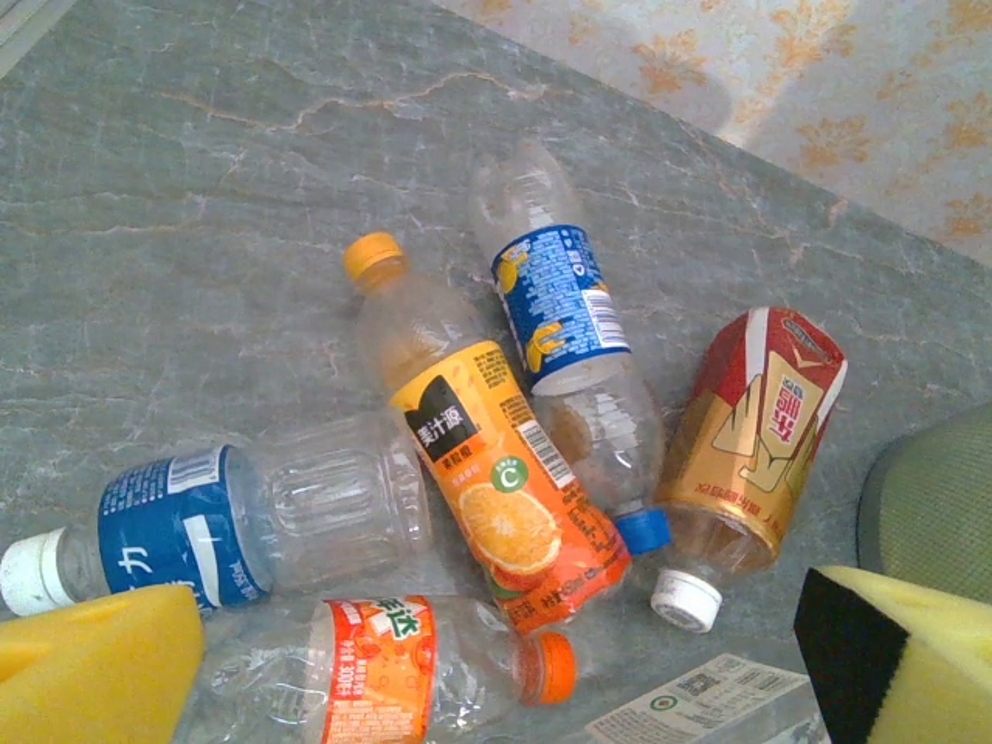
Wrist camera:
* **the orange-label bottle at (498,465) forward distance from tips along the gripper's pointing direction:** 15.5 cm
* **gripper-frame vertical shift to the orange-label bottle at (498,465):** down: 8.1 cm
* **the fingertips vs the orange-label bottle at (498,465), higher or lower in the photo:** lower
